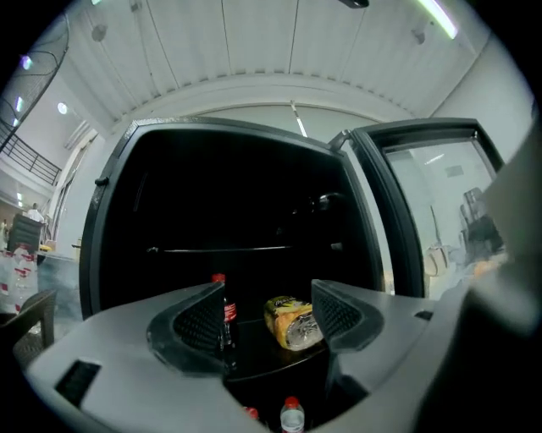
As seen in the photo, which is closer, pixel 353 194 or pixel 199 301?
pixel 199 301

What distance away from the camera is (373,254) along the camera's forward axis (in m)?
0.15

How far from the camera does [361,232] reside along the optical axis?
0.17 meters

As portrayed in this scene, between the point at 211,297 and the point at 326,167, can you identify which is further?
the point at 326,167

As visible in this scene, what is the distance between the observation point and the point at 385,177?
0.14m

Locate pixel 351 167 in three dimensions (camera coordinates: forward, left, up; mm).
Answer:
(196, -141, 91)

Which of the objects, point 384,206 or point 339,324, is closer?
point 339,324

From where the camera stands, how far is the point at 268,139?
0.16 m

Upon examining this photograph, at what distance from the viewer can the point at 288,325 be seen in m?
0.19

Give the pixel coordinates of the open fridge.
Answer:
(118, 253)

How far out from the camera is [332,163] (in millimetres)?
206

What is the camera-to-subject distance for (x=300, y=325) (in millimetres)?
183

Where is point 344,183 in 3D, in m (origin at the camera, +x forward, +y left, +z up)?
(0.199, -0.127, 0.063)

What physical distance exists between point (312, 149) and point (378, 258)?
0.649ft

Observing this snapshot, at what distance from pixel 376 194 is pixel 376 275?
0.12 metres

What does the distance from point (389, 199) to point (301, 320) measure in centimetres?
23.8

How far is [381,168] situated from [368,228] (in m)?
0.09

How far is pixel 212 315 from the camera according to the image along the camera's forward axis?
0.206 ft

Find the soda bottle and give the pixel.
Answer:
(226, 315)
